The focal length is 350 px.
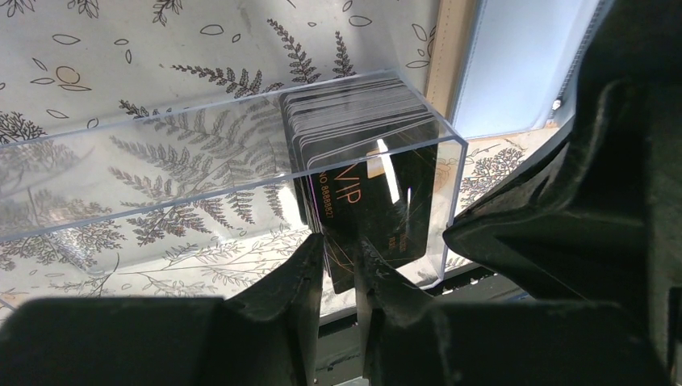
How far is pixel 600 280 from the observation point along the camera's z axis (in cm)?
9.3

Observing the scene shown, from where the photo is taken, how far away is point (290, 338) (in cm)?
6.2

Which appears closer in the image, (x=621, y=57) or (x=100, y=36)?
(x=621, y=57)

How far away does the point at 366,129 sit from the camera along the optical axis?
0.438ft

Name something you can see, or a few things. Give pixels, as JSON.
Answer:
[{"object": "clear plastic tray", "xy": [161, 161]}]

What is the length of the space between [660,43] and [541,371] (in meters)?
0.039

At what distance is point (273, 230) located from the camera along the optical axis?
0.711 ft

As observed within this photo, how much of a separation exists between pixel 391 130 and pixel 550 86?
10.6 centimetres

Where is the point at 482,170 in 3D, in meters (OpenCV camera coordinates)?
(0.091, -0.014, 0.222)

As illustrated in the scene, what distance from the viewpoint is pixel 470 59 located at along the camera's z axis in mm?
157

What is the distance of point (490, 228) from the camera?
0.377ft

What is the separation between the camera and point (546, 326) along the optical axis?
32 millimetres

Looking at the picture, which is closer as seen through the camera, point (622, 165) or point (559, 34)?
point (622, 165)

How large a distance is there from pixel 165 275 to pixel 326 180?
0.496 ft

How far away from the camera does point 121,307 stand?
0.033 metres

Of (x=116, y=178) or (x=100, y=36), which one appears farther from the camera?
(x=116, y=178)

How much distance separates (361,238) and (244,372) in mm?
97

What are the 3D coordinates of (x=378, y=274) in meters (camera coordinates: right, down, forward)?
(0.010, 0.023, 0.097)
